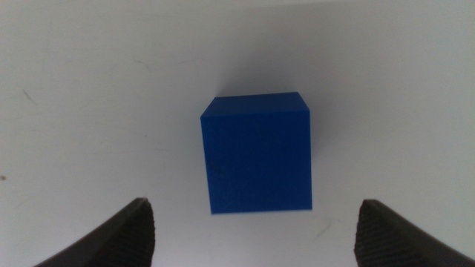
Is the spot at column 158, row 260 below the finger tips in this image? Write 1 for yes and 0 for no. 1
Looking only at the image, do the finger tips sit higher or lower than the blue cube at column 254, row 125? lower
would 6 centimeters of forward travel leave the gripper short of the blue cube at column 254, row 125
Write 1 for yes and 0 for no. 0
